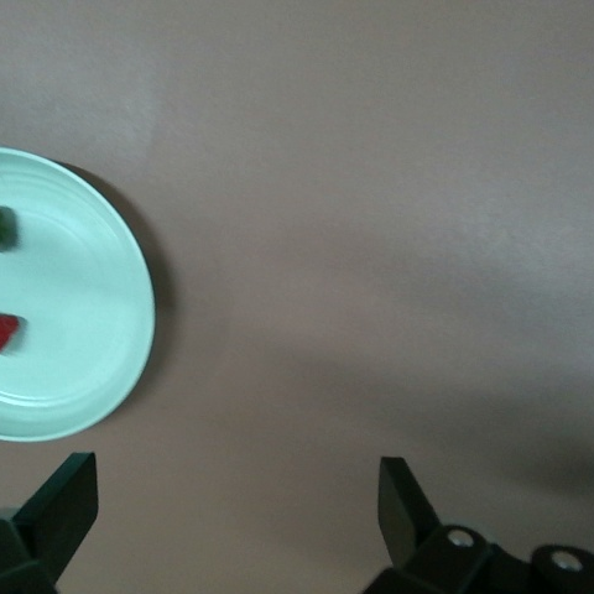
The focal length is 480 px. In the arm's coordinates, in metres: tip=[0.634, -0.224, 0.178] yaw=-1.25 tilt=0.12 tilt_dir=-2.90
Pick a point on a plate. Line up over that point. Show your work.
Plate: at (110, 359)
Spot straight below the gripper: (256, 339)
Gap right in the image ≈ -0.101 m
Gap up in the image ≈ -0.011 m
Image right, in the arm's axes = (cos(yaw), sin(yaw)) = (cos(-1.25), sin(-1.25)) = (0.315, -0.949)
Image up, in the arm's axes = (-sin(yaw), cos(yaw)) = (0.949, 0.315)
Move = gap right · image right + gap up · image up = -0.101 · (0.315, -0.949) + (-0.011) · (0.949, 0.315) = (-0.042, 0.092) m
New position = tip + move = (0.634, -0.224) + (-0.042, 0.092) = (0.592, -0.132) m
Distance to move = √((-0.042)² + 0.092²) = 0.101 m
Lined up before the move (within 0.02 m)? 0.101 ≥ 0.02, so no
